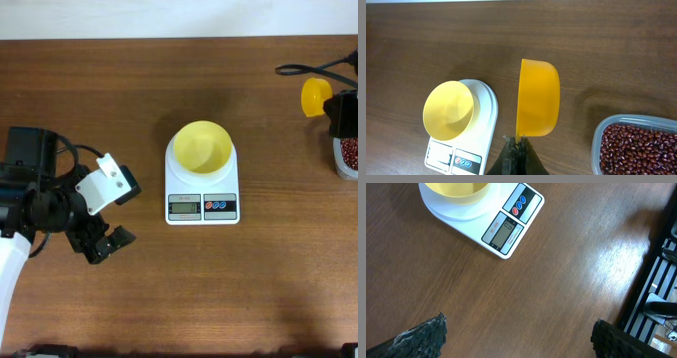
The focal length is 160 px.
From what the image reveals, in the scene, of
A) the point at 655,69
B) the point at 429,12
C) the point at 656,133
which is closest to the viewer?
the point at 656,133

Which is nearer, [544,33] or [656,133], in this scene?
[656,133]

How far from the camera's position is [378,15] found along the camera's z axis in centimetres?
61.9

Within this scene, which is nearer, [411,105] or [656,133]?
[656,133]

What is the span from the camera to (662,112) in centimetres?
29.0

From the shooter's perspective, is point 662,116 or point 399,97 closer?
point 662,116

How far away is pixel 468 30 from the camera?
471 mm

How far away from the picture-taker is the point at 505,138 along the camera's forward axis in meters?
0.349

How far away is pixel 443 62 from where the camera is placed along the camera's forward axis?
0.461m

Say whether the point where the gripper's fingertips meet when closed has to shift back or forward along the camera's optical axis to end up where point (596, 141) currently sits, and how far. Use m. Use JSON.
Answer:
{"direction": "forward", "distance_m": 0.144}

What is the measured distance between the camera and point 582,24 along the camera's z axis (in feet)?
1.254

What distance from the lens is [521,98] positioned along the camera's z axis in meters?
0.100

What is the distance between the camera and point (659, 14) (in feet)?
1.122

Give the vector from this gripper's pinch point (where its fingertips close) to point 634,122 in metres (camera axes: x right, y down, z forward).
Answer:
(0.176, 0.019, 0.144)

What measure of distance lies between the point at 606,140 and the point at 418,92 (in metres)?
0.486

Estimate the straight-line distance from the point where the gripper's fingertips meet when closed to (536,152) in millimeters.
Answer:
254

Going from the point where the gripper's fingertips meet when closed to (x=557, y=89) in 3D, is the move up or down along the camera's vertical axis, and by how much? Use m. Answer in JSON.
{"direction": "up", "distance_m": 0.034}

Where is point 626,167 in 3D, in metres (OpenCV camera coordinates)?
(0.165, 0.125, 0.243)

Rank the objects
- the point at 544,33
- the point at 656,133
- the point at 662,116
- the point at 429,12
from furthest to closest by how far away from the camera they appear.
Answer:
the point at 429,12 > the point at 544,33 > the point at 662,116 > the point at 656,133

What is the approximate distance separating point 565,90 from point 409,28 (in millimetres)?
570

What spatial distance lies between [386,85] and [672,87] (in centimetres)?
74.1

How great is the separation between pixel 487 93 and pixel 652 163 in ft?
1.030

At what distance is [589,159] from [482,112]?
0.233 meters

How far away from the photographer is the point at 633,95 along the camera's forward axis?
1.017ft

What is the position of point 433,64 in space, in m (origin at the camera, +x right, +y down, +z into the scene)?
(-0.260, -0.068, 0.470)

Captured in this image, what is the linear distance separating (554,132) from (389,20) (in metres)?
0.717

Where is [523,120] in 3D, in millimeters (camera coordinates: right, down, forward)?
(2, 21, 99)
